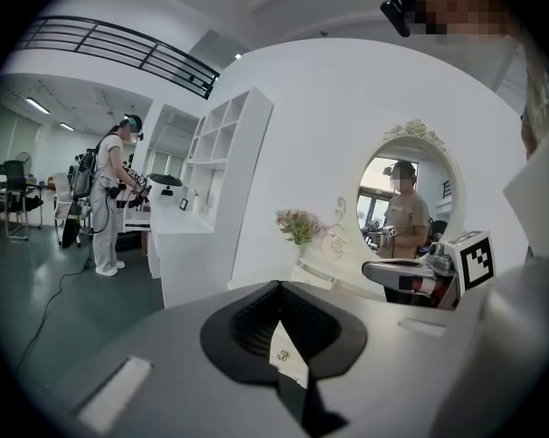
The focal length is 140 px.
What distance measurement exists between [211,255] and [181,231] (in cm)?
28.3

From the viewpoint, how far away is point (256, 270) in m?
0.977

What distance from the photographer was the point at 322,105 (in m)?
0.686

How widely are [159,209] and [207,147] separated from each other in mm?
765

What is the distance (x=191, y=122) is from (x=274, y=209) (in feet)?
9.366

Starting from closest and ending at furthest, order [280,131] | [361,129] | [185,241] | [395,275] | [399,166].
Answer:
[395,275]
[399,166]
[361,129]
[185,241]
[280,131]

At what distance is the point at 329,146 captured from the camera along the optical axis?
67.1 centimetres

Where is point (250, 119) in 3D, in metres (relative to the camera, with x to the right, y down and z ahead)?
(-0.174, -0.722, 0.854)

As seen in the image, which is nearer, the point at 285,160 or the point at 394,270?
the point at 394,270

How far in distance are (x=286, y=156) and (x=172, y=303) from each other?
1.308 m

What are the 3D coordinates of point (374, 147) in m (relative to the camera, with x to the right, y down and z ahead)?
(0.461, -0.330, 0.498)

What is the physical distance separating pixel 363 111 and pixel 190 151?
5.459 feet

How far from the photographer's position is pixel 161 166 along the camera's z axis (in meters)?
3.482

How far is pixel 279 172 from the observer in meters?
0.879

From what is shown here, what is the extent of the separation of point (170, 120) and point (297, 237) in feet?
11.366

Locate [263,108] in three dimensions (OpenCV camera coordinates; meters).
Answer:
(-0.089, -0.865, 0.895)

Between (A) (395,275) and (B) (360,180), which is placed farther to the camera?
(B) (360,180)

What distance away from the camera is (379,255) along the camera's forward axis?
0.514 m

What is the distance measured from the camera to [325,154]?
68.9 centimetres

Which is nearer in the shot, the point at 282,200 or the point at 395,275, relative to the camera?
the point at 395,275

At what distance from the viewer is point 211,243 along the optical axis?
915 mm

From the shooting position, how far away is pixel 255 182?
1019 millimetres

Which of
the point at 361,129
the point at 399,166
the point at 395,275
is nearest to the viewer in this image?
the point at 395,275
